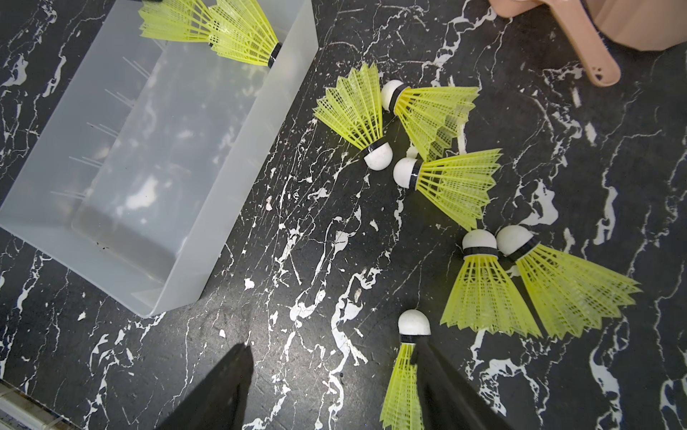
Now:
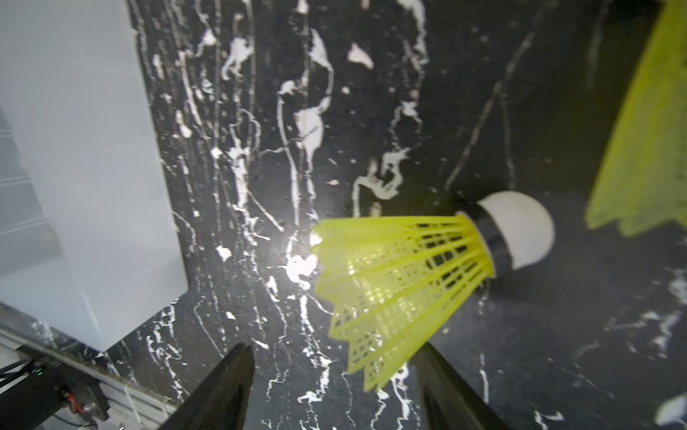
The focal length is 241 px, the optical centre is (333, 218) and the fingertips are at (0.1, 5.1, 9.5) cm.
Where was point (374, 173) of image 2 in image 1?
[363, 274]
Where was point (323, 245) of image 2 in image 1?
[322, 302]
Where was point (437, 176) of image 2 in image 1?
[390, 287]
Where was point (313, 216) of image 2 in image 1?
[323, 283]
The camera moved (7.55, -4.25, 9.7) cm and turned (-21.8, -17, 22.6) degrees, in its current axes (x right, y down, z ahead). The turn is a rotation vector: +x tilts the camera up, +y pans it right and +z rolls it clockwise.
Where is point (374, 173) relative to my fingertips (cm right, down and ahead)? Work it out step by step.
Match in image 1: (363, 274)
Lens distortion: small
Without the rotation = (363, 274) rotated by (21.8, 17, -22.6) degrees = (442, 151)
Parallax in x = 442 - 374 = 68 px
Pixels from centre = 442 - 333 = 109 px
Depth = (focal length × move right - pixels from centre × move ahead) / parallax = (241 × 7.55 - 109 × 9.7) / 68 = (1819.55 - 1057.3) / 68 = 762.25 / 68 = 11.2 cm
Right of the camera ≈ 1.9 cm
Down from the camera ≈ -1.9 cm
From the fingertips = (right, down, depth) - fingertips = (1.9, -1.9, 11.2) - (0.1, 5.1, 9.5) = (1.8, -7.0, 1.7) cm
Between the fingers? no
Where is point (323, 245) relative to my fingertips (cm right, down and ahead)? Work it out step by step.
Match in image 1: (322, 302)
Lens distortion: small
Without the rotation = (322, 302) rotated by (21.8, 17, -22.6) degrees = (408, 194)
Parallax in x = 408 - 323 = 85 px
Pixels from centre = 408 - 333 = 75 px
Depth = (focal length × move right - pixels from centre × move ahead) / parallax = (241 × 7.55 - 75 × 9.7) / 85 = (1819.55 - 727.5) / 85 = 1092.05 / 85 = 12.8 cm
Right of the camera = (x - centre x) × depth / focal length = (323 - 333) × 12.8 / 241 = -0.5 cm
Down from the camera = (y - centre y) × depth / focal length = (245 - 218) × 12.8 / 241 = 1.4 cm
From the fingertips = (right, down, depth) - fingertips = (-0.5, 1.4, 12.8) - (0.1, 5.1, 9.5) = (-0.6, -3.7, 3.3) cm
Between the fingers? no
